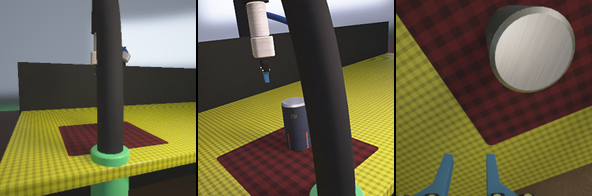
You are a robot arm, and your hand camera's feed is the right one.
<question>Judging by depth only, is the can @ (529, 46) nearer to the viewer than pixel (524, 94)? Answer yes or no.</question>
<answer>yes</answer>
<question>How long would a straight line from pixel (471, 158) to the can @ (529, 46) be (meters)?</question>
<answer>As the crow flies, pixel (471, 158) to the can @ (529, 46) is 0.28 m.</answer>
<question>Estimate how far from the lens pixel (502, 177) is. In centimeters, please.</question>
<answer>Relative to the camera, pixel (502, 177) sits at a depth of 39 cm.</answer>
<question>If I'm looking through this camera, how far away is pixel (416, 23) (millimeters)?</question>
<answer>The estimated depth of pixel (416, 23) from the camera is 223 mm.</answer>
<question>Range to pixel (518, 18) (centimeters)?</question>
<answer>From the viewpoint of this photo, pixel (518, 18) is 12 cm away.</answer>
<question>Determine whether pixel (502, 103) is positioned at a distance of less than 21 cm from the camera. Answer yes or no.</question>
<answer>no</answer>
